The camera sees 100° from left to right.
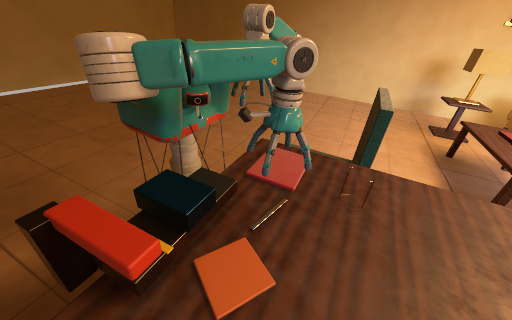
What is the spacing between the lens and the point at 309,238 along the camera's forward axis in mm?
548

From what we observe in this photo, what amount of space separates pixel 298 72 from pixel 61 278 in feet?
1.735

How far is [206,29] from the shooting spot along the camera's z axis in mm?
5645

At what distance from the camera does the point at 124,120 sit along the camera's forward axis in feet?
2.530

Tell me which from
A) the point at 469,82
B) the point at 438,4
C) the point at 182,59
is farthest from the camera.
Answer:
the point at 469,82

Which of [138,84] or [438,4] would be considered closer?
[138,84]

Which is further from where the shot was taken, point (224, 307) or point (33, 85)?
point (33, 85)

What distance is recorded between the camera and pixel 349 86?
15.673 feet

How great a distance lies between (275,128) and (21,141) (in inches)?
121.10

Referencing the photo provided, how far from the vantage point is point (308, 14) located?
4.525 metres

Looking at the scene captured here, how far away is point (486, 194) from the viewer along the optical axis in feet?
6.954

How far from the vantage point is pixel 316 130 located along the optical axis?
3.168m

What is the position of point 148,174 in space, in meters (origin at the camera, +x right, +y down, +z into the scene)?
(-0.969, 0.131, 1.953)

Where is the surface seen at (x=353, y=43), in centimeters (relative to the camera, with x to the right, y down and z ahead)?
(198.1, -236.7, 440.6)

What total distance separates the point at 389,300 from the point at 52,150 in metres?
2.893

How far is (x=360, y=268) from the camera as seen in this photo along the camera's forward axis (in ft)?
1.601

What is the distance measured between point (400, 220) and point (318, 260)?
0.312m

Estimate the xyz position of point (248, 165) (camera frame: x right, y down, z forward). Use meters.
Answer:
(-0.028, 0.021, 0.814)

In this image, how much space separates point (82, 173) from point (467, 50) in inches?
230.07

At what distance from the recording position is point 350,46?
14.599 ft

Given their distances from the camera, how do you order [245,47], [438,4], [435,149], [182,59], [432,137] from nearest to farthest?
[182,59] < [245,47] < [435,149] < [432,137] < [438,4]

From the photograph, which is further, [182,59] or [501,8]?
[501,8]

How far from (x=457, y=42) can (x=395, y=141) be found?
96.01 inches
